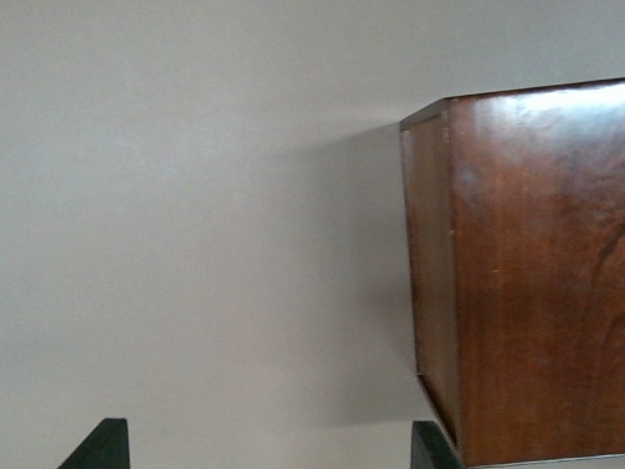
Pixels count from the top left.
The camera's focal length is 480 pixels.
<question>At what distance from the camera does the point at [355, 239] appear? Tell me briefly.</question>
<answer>About 635 mm.</answer>
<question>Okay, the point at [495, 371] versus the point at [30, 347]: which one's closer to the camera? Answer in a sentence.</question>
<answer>The point at [495, 371] is closer to the camera.</answer>
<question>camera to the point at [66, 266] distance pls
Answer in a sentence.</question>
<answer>The depth is 640 mm.</answer>
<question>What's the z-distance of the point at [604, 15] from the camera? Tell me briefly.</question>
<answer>603 mm, roughly.</answer>
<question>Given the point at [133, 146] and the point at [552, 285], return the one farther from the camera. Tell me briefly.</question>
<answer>Probably the point at [133, 146].</answer>
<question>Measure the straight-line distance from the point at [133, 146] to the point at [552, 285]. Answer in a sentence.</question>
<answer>I'd say 508 mm.</answer>
